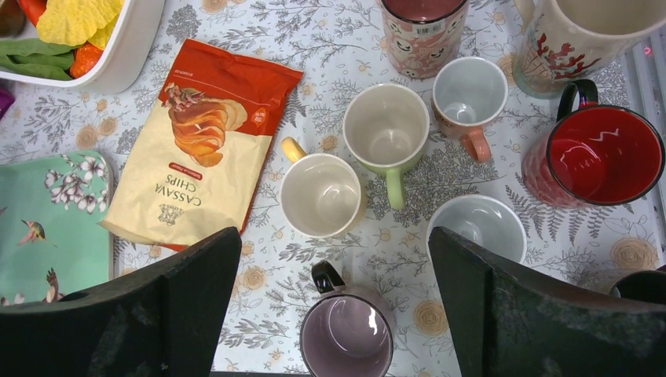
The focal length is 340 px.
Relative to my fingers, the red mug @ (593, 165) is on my right.
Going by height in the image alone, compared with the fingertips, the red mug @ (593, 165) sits higher.
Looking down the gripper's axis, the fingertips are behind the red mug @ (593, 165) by 172 millimetres.
